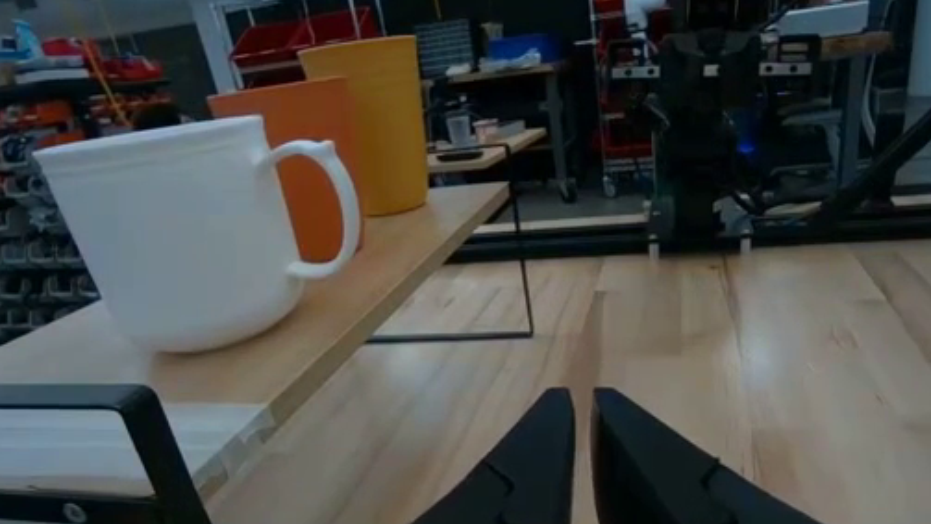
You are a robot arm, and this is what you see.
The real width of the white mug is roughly 10.9 cm.
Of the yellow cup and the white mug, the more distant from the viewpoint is the yellow cup.
